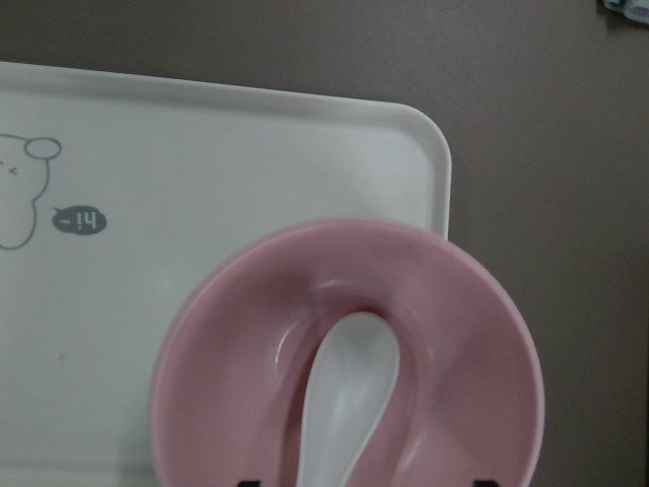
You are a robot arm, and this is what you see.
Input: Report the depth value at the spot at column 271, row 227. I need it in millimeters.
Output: around 264 mm
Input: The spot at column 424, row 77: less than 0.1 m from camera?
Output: no
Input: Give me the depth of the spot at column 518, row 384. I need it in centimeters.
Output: around 17.2 cm
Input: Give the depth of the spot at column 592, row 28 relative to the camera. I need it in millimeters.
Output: around 298 mm
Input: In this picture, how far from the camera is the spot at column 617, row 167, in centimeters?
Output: around 29.2 cm
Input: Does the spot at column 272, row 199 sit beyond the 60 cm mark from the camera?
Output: no
